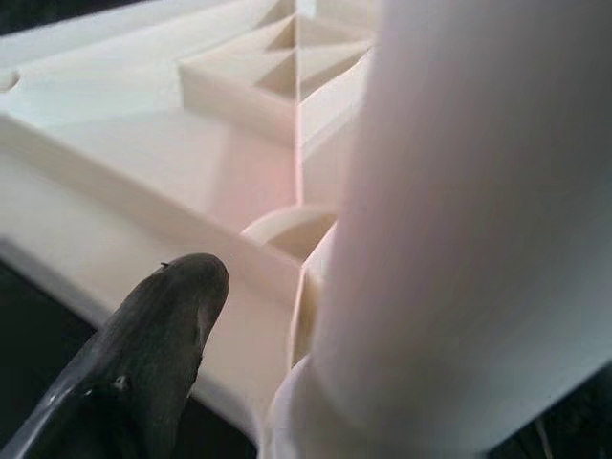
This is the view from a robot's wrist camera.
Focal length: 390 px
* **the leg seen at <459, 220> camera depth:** 5.8 cm
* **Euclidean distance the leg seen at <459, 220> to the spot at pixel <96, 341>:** 6.0 cm
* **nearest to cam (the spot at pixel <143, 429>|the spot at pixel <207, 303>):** the spot at pixel <143, 429>
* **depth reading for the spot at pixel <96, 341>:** 6.2 cm
